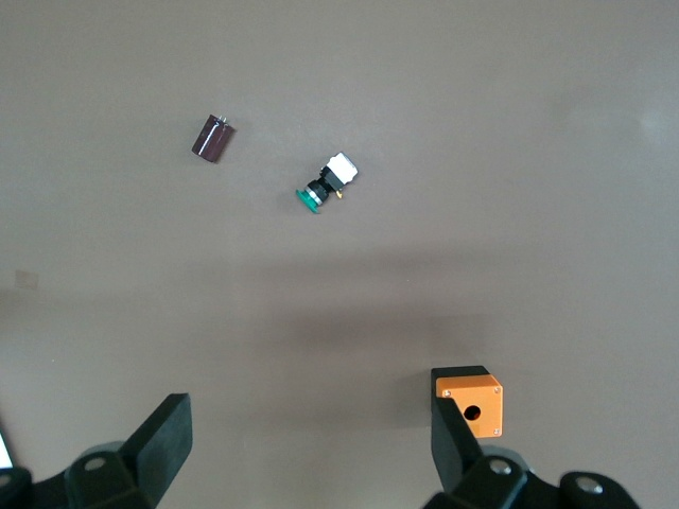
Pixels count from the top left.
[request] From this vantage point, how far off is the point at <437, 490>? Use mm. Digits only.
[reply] 602
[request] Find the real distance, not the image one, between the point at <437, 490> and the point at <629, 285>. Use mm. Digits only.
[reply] 400
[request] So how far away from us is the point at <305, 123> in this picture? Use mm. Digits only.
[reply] 518
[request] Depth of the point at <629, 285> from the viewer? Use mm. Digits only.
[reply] 559
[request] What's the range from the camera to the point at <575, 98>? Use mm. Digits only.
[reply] 518
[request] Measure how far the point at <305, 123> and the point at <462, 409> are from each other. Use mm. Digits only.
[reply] 413
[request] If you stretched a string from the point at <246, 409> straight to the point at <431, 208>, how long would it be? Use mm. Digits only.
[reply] 378
